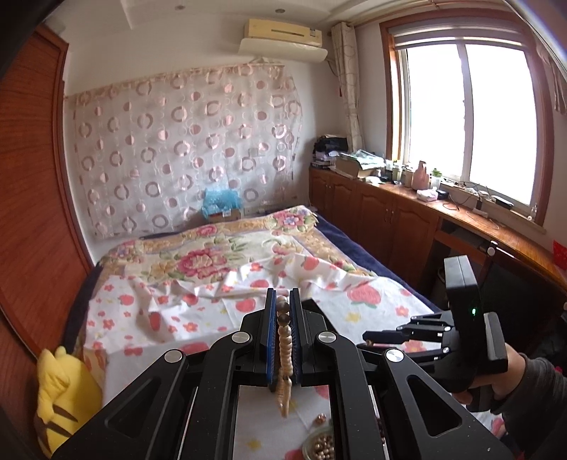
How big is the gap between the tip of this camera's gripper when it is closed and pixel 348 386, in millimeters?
82

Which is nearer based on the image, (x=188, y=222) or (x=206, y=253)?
(x=206, y=253)

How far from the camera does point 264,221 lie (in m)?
1.46

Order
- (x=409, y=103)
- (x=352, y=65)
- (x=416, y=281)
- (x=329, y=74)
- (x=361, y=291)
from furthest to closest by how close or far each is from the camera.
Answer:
(x=329, y=74)
(x=352, y=65)
(x=409, y=103)
(x=416, y=281)
(x=361, y=291)

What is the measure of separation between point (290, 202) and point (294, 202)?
0.163 ft

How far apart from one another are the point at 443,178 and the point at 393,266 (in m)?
0.84

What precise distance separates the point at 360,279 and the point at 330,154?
5.643 feet

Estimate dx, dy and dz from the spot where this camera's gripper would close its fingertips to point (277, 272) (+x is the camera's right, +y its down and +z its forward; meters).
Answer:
(-0.025, 0.106, 0.839)

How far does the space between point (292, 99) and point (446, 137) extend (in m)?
1.50

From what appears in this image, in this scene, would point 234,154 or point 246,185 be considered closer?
point 234,154

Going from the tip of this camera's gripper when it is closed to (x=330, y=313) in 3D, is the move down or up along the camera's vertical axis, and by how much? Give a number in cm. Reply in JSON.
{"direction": "down", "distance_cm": 11.4}

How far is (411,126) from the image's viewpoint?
1548 millimetres

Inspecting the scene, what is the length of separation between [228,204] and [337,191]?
1.03 m

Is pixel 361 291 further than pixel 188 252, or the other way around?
pixel 188 252

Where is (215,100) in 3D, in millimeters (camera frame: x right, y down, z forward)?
(-609, -1268, 1602)

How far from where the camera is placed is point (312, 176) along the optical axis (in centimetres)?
227.9

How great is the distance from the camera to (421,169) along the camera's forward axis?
52.40 inches

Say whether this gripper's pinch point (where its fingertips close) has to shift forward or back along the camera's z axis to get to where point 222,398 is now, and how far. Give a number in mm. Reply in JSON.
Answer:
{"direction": "back", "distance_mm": 83}

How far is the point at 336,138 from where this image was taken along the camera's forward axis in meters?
2.02

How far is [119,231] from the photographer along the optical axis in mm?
1680

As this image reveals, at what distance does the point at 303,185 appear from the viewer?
2338mm

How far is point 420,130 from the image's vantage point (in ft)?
4.84

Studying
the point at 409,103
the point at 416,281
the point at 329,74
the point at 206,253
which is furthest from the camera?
the point at 329,74

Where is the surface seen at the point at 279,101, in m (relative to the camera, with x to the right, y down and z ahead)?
(-0.034, -1.369, 1.821)

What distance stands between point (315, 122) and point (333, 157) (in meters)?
0.47

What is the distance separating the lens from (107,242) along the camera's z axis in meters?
1.63

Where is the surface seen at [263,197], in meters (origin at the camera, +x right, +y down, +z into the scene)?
(-0.201, -0.443, 2.188)
